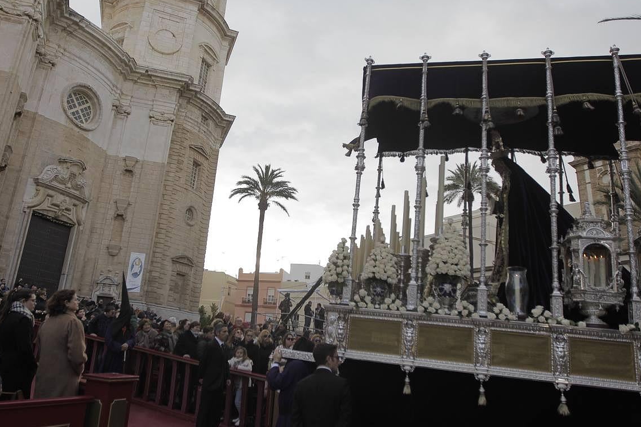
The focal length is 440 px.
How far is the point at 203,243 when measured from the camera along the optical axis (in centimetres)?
2732

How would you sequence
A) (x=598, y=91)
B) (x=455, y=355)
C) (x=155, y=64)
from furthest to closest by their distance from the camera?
(x=155, y=64), (x=598, y=91), (x=455, y=355)

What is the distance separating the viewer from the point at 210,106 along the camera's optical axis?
89.9 feet

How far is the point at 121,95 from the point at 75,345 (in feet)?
73.3

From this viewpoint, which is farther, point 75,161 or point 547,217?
point 75,161

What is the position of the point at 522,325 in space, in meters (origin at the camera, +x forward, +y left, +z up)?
(5.61, -2.52, -1.40)

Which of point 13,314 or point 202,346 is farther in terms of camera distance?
point 202,346

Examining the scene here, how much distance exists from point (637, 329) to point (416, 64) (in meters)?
4.83

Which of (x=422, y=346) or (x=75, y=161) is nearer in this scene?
(x=422, y=346)

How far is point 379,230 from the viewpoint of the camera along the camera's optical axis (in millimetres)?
8317

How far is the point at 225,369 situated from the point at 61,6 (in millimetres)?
19407

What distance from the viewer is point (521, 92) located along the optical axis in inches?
283

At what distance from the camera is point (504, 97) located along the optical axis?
23.5 feet

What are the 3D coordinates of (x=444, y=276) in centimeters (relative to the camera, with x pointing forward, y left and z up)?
(616, -170, -87)

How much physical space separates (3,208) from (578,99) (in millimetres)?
19869

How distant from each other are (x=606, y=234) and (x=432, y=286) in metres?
2.49

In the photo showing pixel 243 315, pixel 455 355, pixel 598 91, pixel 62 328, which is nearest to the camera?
pixel 62 328

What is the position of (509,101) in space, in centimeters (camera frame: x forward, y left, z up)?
(702, -293, 174)

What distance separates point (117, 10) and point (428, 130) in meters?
26.6

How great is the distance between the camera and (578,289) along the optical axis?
607 centimetres

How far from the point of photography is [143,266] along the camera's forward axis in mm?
22238

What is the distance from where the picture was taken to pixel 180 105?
25.8 metres

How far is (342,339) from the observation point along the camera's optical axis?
19.4 feet
